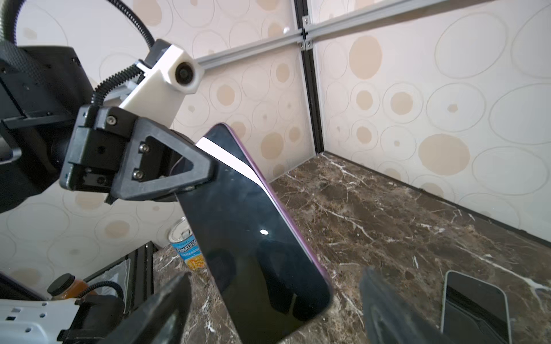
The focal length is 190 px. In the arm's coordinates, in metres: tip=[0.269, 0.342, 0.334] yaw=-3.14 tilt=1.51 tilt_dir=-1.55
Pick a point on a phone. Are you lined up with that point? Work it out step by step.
Phone: at (268, 274)
Spot straight below the gripper: (289, 320)
Error right in the picture ≈ -0.009 m
Error up in the picture ≈ 0.019 m
Picture right, in the arm's axes = (cos(yaw), sin(yaw)) = (cos(-3.14), sin(-3.14)) = (-1.000, -0.002)
Picture up, in the arm's axes = (-sin(yaw), cos(yaw)) = (0.002, -1.000)
Move = error right * picture right + error up * picture up = -0.009 * (-1.000, -0.002) + 0.019 * (0.002, -1.000) = (0.009, -0.019) m
Goal = tip + move = (0.269, 0.342) + (0.009, -0.019) = (0.278, 0.323) m
Length of the move = sqrt(0.009^2 + (-0.019)^2) = 0.021 m
Lined up (within 0.02 m)? 0.021 >= 0.02, so no
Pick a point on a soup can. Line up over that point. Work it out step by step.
Soup can: at (182, 240)
Spot straight below the gripper: (289, 320)
Error right in the picture ≈ -0.269 m
Error up in the picture ≈ 0.252 m
Picture right, in the arm's axes = (cos(yaw), sin(yaw)) = (cos(-3.14), sin(-3.14)) = (-1.000, -0.002)
Picture up, in the arm's axes = (-sin(yaw), cos(yaw)) = (0.002, -1.000)
Move = error right * picture right + error up * picture up = -0.269 * (-1.000, -0.002) + 0.252 * (0.002, -1.000) = (0.270, -0.251) m
Goal = tip + move = (0.269, 0.342) + (0.270, -0.251) = (0.539, 0.091) m
Length of the move = sqrt(0.270^2 + (-0.251)^2) = 0.369 m
Lined up already (within 0.02 m)? 0.369 >= 0.02, so no
